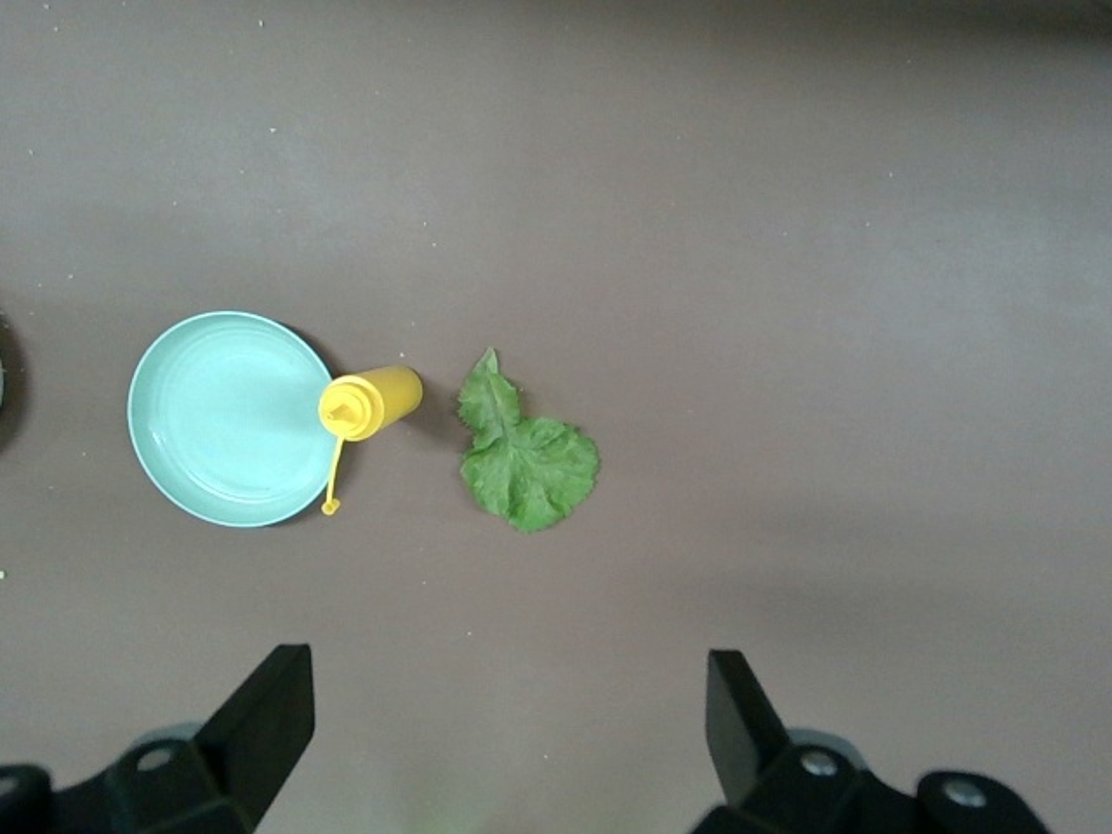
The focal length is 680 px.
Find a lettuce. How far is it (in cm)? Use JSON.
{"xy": [527, 464], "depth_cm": 62.1}
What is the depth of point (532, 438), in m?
0.62
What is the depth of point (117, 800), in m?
0.10
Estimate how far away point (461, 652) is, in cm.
66.3
